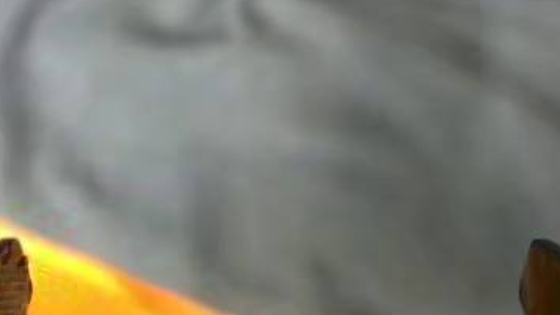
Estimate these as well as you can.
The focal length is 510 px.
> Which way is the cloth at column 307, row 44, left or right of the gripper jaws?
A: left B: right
B
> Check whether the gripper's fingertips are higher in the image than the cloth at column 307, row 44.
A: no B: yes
A
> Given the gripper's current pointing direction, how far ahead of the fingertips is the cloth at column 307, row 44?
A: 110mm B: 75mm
A
